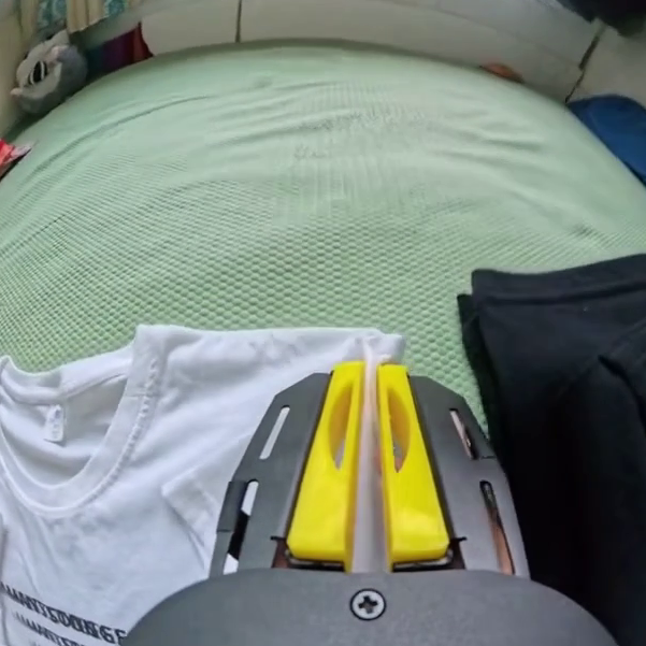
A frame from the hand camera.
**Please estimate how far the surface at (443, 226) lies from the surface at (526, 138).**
~0.456 m

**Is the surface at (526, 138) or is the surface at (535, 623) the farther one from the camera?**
the surface at (526, 138)

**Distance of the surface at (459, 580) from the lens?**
~0.036 m

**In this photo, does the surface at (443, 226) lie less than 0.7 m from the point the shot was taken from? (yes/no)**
yes

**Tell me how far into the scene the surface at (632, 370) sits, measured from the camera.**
~0.058 m

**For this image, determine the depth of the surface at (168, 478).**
~0.169 m

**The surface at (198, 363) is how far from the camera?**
~0.201 m

